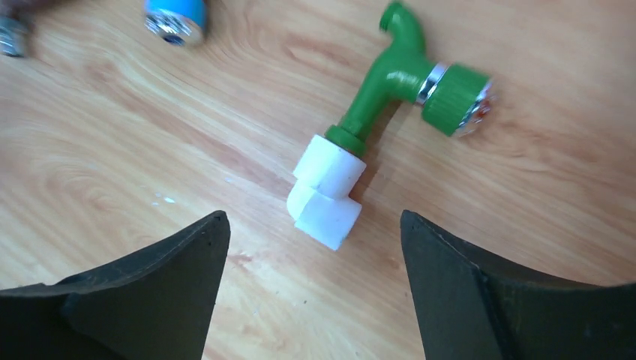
Question: A vertical line starts at the photo's centre and slides sideways. To reach a side edge without ever crossing the green faucet, which way should it slide, left or right?
Answer: left

Question: Which border of the frame, right or left, lies nearest the green faucet?
Answer: right

Question: If you spun the picture half a turn, which of the green faucet or the white elbow fitting would sit lower in the frame?
Answer: the green faucet

